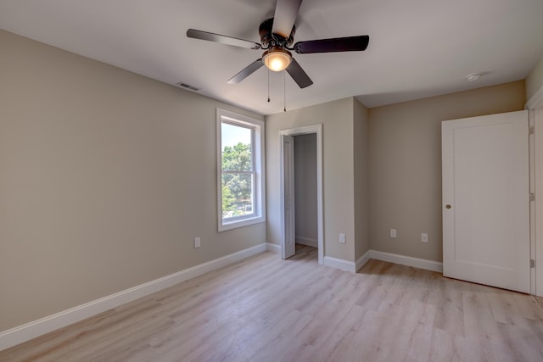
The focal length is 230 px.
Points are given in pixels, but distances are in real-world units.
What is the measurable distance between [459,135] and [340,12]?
7.77ft

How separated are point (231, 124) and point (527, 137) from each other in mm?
3695

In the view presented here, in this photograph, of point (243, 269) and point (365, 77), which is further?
point (243, 269)

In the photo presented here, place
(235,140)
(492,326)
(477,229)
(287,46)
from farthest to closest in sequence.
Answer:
(235,140), (477,229), (492,326), (287,46)

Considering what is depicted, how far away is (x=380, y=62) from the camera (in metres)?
2.29

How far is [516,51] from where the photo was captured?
2.10 meters

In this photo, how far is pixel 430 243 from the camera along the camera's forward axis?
3.29 m

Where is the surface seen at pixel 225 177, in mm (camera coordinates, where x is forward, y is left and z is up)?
(3623, 718, 53)

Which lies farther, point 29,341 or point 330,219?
point 330,219

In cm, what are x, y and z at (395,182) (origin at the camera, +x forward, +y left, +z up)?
(357, -190, -3)

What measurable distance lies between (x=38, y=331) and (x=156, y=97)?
95.7 inches

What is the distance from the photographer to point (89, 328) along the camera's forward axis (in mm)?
2061

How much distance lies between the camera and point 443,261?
3.06 meters

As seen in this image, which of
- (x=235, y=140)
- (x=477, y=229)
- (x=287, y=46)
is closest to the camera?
(x=287, y=46)

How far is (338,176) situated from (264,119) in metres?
1.73

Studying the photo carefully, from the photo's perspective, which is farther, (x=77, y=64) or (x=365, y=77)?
(x=365, y=77)

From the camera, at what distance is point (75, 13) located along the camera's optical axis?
1623 millimetres

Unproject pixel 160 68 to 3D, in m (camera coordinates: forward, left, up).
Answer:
(2.42, 1.15, 1.17)

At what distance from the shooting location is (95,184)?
2.27 m

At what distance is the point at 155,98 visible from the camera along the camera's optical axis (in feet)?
8.93

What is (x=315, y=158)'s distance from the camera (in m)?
4.51

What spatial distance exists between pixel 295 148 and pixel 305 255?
2.08 metres

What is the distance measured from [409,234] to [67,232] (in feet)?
13.6
